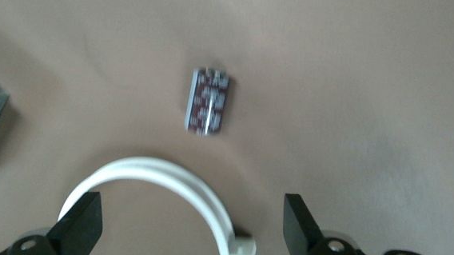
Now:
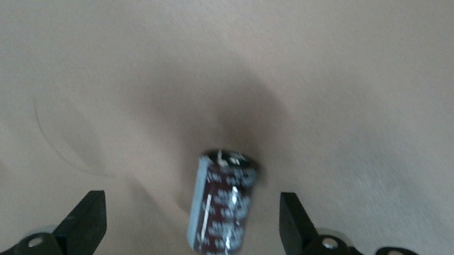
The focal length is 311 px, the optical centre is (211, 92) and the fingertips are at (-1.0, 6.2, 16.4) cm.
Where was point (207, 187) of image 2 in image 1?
[197, 88]
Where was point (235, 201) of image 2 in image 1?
[215, 96]
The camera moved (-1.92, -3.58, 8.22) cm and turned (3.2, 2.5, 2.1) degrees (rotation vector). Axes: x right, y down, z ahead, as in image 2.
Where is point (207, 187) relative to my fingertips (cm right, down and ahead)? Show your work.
Same point in image 1: (197, 88)
Lens distortion: small
Corrected for the turn = (197, 88) rotated by (-3.2, -2.5, -2.1) degrees = (184, 106)
Parallax in y = 106 - 187 = -81 px
Pixels from centre = 106 - 92 = 14 px
Depth = (focal length * move down - pixels from centre * move ahead) / parallax = (311 * (-3.58) - 14 * 8.22) / (-81) = (-1113.38 - 115.08) / (-81) = -1228.46 / (-81) = 15.2 cm
Right of the camera = (x - centre x) * depth / focal length = (207 - 211) * 15.2 / 311 = -0.2 cm
Down from the camera = (y - centre y) * depth / focal length = (187 - 92) * 15.2 / 311 = 4.6 cm
Offset = (right, down, depth) - fingertips = (-0.2, 4.6, 15.2) - (-1.0, 6.2, 16.4) = (0.8, -1.6, -1.2) cm
Between the fingers? maybe
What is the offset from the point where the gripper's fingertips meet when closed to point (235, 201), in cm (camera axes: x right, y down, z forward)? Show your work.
Same point in image 1: (215, 96)
Lens distortion: small
Corrected for the turn = (215, 96) rotated by (-3.2, -2.5, -2.1) degrees = (202, 114)
Parallax in y = 114 - 201 = -87 px
Pixels from centre = 114 - 92 = 22 px
Depth = (focal length * move down - pixels from centre * move ahead) / parallax = (311 * (-3.58) - 22 * 8.22) / (-87) = (-1113.38 - 180.84) / (-87) = -1294.22 / (-87) = 14.9 cm
Right of the camera = (x - centre x) * depth / focal length = (235 - 211) * 14.9 / 311 = 1.1 cm
Down from the camera = (y - centre y) * depth / focal length = (201 - 92) * 14.9 / 311 = 5.2 cm
Offset = (right, down, depth) - fingertips = (1.1, 5.2, 14.9) - (-1.0, 6.2, 16.4) = (2.1, -1.0, -1.5) cm
Between the fingers? maybe
